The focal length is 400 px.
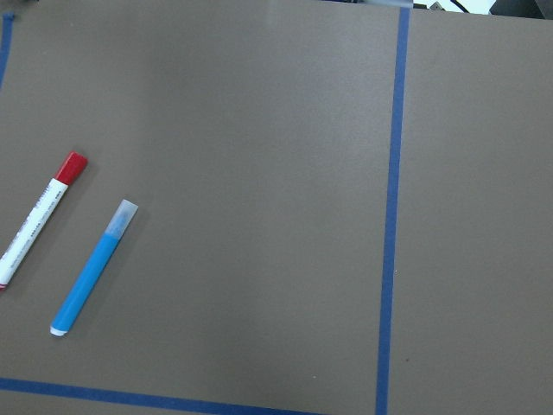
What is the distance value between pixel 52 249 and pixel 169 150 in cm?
14.3

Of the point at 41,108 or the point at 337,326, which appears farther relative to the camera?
the point at 41,108

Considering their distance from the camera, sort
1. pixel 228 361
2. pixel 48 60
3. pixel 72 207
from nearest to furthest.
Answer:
1. pixel 228 361
2. pixel 72 207
3. pixel 48 60

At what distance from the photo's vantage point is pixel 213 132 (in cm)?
39.0

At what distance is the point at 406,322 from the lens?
356mm

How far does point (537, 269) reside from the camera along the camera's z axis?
0.36 metres

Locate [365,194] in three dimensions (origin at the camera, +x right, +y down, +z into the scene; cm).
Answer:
(8.3, -1.1, 37.7)

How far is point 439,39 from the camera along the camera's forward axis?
40.3 cm

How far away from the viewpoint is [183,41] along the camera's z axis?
0.41 meters

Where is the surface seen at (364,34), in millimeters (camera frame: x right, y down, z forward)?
(89, -175, 405)

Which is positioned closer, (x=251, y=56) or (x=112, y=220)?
(x=112, y=220)

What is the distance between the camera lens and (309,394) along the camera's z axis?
0.35 m

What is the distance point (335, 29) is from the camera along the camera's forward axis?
40.6cm

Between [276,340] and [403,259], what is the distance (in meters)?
0.14

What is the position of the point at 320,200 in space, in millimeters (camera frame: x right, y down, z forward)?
(41, -6, 377)

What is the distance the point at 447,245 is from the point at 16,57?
465 mm

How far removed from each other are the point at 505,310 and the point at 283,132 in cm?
26.0

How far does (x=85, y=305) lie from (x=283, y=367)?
188 mm

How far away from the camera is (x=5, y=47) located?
408mm

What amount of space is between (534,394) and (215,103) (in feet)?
1.29

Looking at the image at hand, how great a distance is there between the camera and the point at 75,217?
0.38 meters

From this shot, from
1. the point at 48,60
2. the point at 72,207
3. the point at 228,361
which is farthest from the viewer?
the point at 48,60
